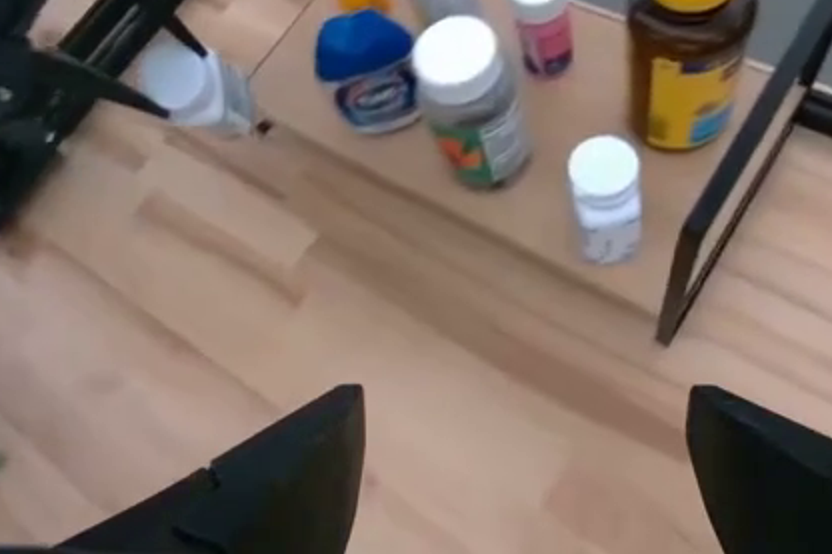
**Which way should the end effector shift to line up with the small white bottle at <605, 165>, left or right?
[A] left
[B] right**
[B] right

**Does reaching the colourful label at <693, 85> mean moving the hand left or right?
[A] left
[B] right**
[B] right

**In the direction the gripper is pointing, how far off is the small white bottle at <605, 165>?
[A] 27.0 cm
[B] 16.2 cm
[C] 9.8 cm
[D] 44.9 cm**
[A] 27.0 cm

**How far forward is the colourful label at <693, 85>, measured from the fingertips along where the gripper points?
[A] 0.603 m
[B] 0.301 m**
[B] 0.301 m

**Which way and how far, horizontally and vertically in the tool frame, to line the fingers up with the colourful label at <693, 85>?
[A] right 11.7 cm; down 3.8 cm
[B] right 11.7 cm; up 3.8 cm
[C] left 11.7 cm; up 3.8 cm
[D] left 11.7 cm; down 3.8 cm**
[B] right 11.7 cm; up 3.8 cm

